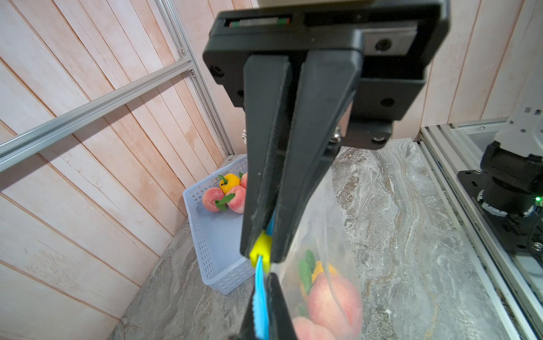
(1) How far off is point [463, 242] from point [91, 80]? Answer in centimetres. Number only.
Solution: 81.6
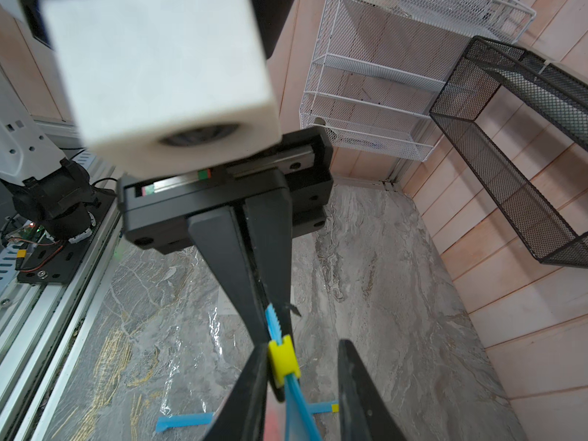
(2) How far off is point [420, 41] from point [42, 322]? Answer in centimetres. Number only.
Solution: 81.0
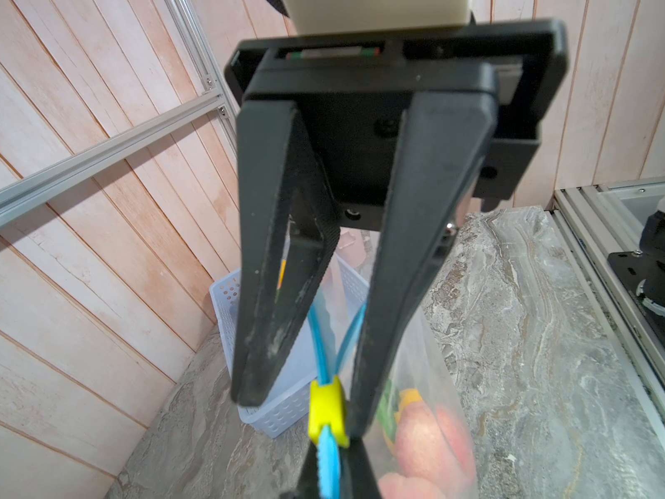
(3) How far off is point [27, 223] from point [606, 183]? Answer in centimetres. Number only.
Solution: 100.4
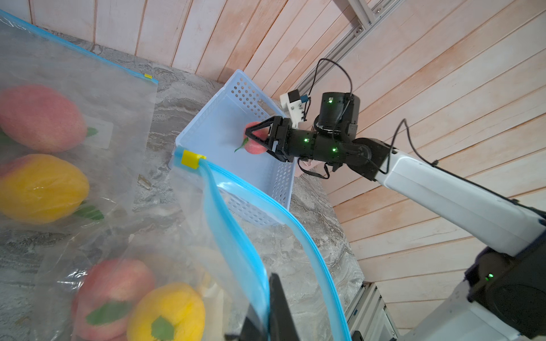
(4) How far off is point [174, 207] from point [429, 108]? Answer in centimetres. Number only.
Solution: 68.4
